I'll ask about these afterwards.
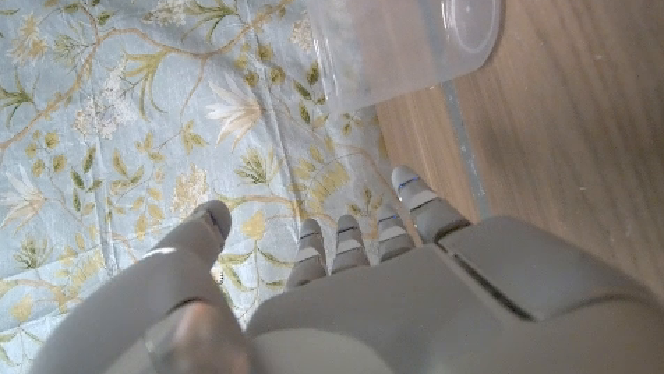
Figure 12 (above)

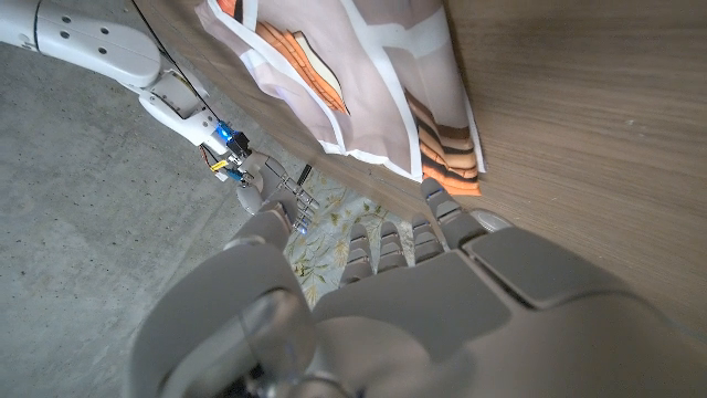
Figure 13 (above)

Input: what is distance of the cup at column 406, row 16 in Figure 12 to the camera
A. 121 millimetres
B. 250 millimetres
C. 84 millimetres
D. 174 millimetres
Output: D
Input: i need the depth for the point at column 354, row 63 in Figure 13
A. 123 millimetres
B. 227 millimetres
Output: B
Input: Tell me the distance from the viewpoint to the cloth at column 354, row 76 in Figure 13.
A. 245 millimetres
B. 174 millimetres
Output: A
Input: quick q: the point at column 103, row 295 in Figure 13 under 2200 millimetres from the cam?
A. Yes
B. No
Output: A
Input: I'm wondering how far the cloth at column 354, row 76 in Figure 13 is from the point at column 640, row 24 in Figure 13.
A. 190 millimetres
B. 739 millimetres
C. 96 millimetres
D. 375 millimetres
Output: A
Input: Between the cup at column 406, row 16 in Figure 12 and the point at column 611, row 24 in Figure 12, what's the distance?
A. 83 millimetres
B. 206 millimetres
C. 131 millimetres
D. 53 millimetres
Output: A
